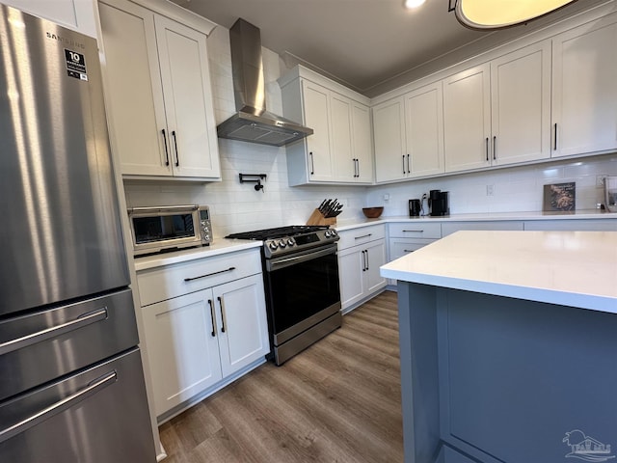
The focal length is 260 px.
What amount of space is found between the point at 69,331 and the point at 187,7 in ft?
7.86

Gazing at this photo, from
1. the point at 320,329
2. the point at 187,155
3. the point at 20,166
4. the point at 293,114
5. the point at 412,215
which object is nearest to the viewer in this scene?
the point at 20,166

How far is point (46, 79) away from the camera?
0.86 metres

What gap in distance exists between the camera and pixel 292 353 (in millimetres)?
1984

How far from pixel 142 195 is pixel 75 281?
1.09 metres

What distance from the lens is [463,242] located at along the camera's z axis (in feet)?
3.98

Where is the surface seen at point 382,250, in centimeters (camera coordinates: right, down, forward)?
(89, 23, 313)

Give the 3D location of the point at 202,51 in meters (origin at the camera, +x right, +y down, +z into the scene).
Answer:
(-0.76, -1.30, 1.87)

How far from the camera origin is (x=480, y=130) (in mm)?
2672

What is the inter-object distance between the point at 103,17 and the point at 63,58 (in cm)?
88

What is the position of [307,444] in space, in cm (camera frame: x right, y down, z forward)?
(-1, 104, 127)

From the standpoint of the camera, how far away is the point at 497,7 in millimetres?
1049

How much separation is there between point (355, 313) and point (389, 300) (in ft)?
1.70

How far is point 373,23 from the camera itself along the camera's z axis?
2.34 meters

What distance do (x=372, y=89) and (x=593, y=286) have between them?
3.76 meters

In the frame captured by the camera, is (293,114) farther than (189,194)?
Yes

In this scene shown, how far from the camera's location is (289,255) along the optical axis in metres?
1.93

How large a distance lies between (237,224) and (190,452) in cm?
162

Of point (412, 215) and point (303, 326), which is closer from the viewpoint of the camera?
point (303, 326)

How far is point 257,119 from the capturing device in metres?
1.95

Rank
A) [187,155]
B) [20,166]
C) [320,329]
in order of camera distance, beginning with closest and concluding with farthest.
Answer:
[20,166], [187,155], [320,329]

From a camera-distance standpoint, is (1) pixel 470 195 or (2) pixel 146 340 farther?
(1) pixel 470 195

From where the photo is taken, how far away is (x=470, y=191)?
3.04 m
